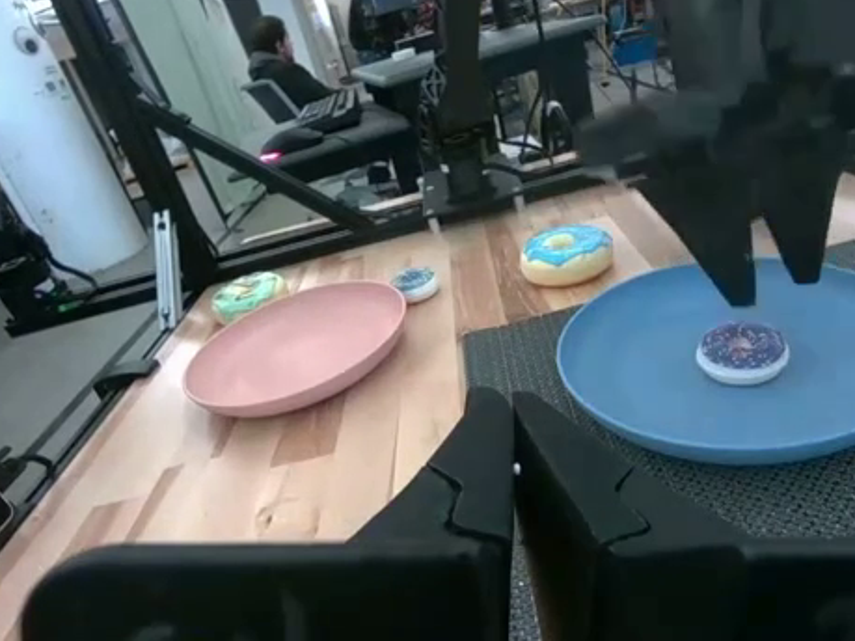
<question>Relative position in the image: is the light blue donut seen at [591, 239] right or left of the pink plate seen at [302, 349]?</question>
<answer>Right</answer>
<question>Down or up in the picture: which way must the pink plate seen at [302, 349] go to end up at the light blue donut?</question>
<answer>Up</answer>
